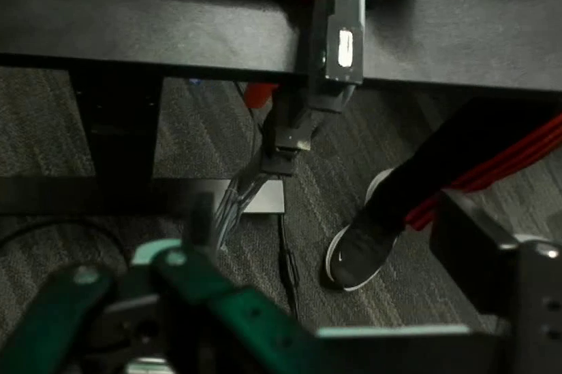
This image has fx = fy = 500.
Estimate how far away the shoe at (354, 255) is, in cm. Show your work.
Actual size ≈ 18.4 cm
Edges: (333, 285), (378, 223)
Size in the image = √((378 - 333)² + (285 - 223)²) = 77 px
Distance from the camera = focal length × actual size / size in the image = 500 × 18.4 / 77 = 119.5 cm
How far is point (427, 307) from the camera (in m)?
1.253
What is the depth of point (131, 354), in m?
0.108
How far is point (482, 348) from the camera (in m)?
0.088
